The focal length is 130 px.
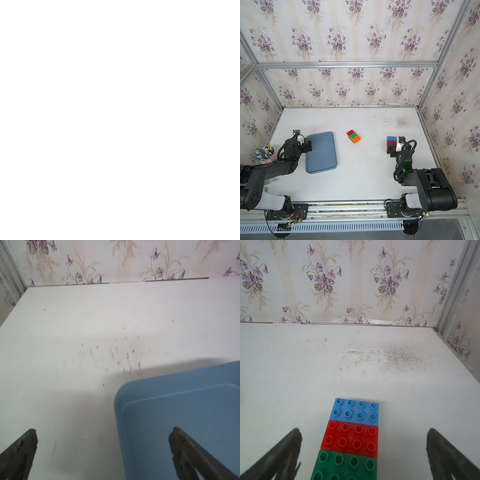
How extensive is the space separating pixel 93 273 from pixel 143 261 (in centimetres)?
14.2

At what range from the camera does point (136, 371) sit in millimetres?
214

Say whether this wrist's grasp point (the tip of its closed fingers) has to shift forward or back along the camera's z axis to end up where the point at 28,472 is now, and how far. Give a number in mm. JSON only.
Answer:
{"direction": "back", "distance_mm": 17}

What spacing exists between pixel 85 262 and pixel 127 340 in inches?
10.89

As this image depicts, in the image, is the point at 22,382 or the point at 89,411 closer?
the point at 89,411

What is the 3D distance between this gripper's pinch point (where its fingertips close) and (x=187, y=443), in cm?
5.1

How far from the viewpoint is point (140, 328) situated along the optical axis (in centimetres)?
26.8

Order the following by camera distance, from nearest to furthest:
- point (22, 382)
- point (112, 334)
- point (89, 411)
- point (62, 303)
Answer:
point (89, 411) → point (22, 382) → point (112, 334) → point (62, 303)

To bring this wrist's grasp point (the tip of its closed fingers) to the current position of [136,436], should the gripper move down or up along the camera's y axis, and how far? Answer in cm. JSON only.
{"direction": "down", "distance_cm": 3.5}

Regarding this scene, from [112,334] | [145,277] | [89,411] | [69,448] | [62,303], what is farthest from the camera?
[145,277]

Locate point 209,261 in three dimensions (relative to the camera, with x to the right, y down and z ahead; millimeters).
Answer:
(236, -248, 388)

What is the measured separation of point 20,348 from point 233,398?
0.345 metres

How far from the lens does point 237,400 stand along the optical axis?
19.0 cm

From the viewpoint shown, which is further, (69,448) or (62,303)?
(62,303)

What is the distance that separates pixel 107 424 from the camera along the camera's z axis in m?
0.170

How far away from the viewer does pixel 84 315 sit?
0.293 metres

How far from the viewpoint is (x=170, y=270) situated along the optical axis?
1.299 feet

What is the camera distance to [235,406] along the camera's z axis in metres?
0.186

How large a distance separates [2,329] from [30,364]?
13.4 centimetres

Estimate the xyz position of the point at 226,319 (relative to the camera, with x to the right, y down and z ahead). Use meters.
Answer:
(0.200, -0.072, 0.282)

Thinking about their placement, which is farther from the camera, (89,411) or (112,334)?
(112,334)

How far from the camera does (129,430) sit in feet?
0.544

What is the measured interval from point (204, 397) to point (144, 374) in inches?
3.15

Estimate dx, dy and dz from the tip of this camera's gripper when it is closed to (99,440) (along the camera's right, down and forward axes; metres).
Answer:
(-0.014, 0.040, 0.064)

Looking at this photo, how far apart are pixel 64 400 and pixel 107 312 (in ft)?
0.647

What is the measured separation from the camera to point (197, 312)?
0.974 feet

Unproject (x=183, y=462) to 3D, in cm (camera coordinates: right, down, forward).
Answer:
(3.8, 5.9, 8.9)
